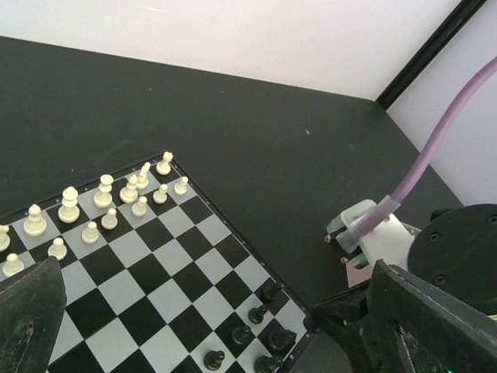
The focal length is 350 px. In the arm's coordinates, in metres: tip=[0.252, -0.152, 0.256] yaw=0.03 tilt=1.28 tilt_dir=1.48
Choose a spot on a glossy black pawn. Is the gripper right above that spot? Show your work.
Glossy black pawn: at (241, 333)
Where the gripper would land: below the picture
Error right in the picture ≈ 0.110 m
Error up in the picture ≈ 0.076 m
Picture right, in the arm's axes = (cos(yaw), sin(yaw)) = (cos(0.03), sin(0.03)) = (1.000, 0.030)
Picture up, in the arm's axes = (-sin(yaw), cos(yaw)) = (-0.030, 1.000)
Move = error right × picture right + error up × picture up = 0.110 × (1.000, 0.030) + 0.076 × (-0.030, 1.000) = (0.108, 0.079) m
Target = tip + move = (0.252, -0.152) + (0.108, 0.079) = (0.360, -0.073) m
Distance to move = √(0.108² + 0.079²) = 0.134 m
Lined up (within 0.02 m)? 0.134 ≥ 0.02, so no
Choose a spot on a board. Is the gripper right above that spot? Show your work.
Board: at (158, 293)
Where the gripper would land: below the picture
Error right in the picture ≈ 0.030 m
Error up in the picture ≈ 0.105 m
Picture right, in the arm's axes = (cos(yaw), sin(yaw)) = (cos(0.03), sin(0.03)) = (1.000, 0.030)
Picture up, in the arm's axes = (-sin(yaw), cos(yaw)) = (-0.030, 1.000)
Move = error right × picture right + error up × picture up = 0.030 × (1.000, 0.030) + 0.105 × (-0.030, 1.000) = (0.027, 0.106) m
Target = tip + move = (0.252, -0.152) + (0.027, 0.106) = (0.279, -0.046) m
Distance to move = √(0.027² + 0.106²) = 0.109 m
Lined up (within 0.02 m)? 0.109 ≥ 0.02, so no
